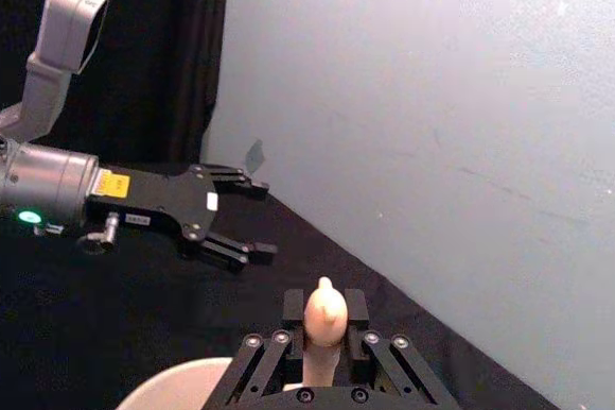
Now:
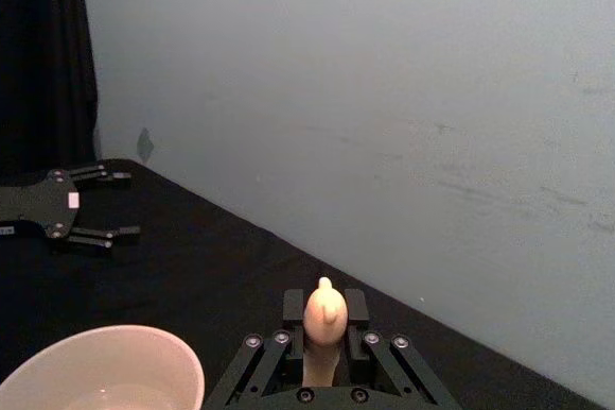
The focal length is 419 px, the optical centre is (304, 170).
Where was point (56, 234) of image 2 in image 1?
[193, 235]
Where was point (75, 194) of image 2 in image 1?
[214, 196]
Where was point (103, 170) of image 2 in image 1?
[241, 175]
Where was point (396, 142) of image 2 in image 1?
[579, 205]
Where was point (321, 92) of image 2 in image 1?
[485, 132]
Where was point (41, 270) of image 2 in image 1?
[148, 266]
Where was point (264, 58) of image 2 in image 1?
[417, 85]
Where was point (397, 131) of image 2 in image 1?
[584, 192]
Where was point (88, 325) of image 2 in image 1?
[191, 341]
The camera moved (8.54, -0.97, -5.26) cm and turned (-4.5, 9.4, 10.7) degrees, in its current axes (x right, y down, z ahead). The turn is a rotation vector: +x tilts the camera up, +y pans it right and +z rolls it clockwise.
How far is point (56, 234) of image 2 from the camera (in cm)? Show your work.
In image 1: (193, 235)
Lens distortion: small
Corrected for the turn = (193, 235) rotated by (4.5, -9.4, -10.7) degrees = (129, 231)
Disparity in x = 129 - 56 = 73 px
Pixels from centre = 129 - 304 = -175 px
Depth = (focal length * move right - pixels from centre * move ahead) / disparity = (419 * 8.54 - (-175) * (-5.26)) / 73 = (3578.26 - 920.5) / 73 = 2657.76 / 73 = 36.4 cm
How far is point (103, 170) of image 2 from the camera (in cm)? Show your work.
In image 1: (241, 175)
Lens distortion: small
Corrected for the turn = (241, 175) rotated by (4.5, -9.4, -10.7) degrees = (168, 160)
Disparity in x = 168 - 103 = 65 px
Pixels from centre = 168 - 304 = -136 px
Depth = (focal length * move right - pixels from centre * move ahead) / disparity = (419 * 8.54 - (-136) * (-5.26)) / 65 = (3578.26 - 715.36) / 65 = 2862.9 / 65 = 44.0 cm
